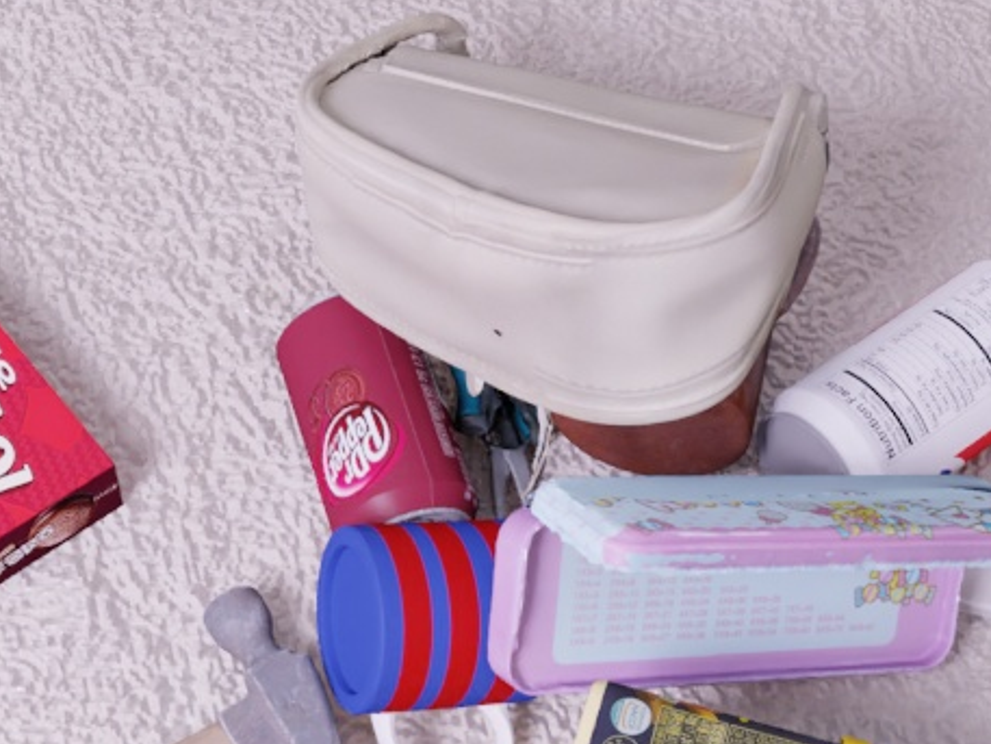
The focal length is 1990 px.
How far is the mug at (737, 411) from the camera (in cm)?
84.9
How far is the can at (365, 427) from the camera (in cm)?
84.8
